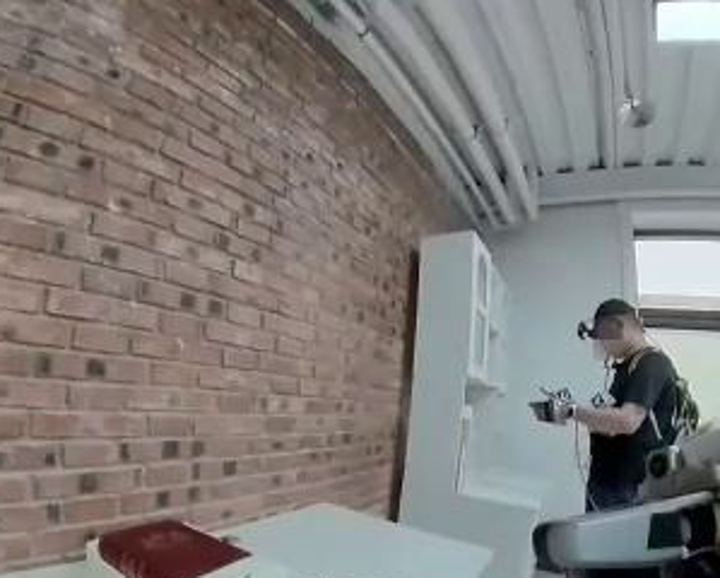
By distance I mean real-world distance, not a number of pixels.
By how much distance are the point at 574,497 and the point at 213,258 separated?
2.59 meters

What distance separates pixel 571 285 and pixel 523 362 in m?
0.65

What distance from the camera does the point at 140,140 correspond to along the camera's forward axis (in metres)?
0.76

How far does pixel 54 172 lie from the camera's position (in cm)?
59.5

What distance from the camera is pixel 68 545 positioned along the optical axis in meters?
0.45

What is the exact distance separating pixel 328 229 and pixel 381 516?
4.048 ft

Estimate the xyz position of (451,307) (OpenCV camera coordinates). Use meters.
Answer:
(0.399, 0.069, 1.611)

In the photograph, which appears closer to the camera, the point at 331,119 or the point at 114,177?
the point at 114,177

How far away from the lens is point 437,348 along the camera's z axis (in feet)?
5.20

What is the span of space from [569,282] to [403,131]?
1559 mm

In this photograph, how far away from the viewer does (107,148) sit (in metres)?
0.69

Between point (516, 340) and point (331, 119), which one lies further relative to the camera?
point (516, 340)

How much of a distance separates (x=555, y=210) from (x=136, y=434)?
2.98 metres

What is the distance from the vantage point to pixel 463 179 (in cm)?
229.9

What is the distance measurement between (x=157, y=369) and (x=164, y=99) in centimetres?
64.9

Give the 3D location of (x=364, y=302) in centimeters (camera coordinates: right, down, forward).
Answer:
(1.9, 4.9, 143.4)

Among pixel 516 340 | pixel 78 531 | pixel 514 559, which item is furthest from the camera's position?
pixel 516 340

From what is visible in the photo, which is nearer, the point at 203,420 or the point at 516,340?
the point at 203,420

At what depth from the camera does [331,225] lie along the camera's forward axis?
1307 millimetres

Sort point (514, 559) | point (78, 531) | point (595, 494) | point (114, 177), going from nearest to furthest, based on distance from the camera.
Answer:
point (78, 531), point (114, 177), point (514, 559), point (595, 494)

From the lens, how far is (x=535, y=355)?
2463 millimetres

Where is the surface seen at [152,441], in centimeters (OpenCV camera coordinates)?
(-45.2, 30.9, 66.4)

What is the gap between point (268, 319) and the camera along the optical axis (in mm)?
1013
